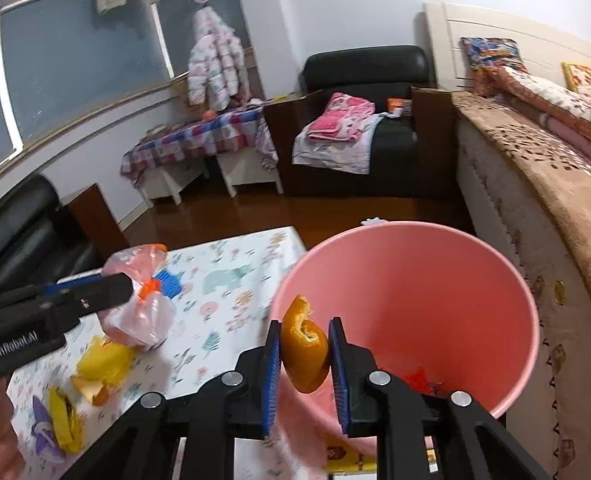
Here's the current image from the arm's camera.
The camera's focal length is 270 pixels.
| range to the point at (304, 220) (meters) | 1.33 |
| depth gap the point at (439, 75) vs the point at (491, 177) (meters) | 0.63 |
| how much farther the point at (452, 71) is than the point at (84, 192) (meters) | 0.30 |
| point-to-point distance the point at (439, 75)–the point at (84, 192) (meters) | 2.00 |
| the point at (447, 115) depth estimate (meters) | 0.96 |
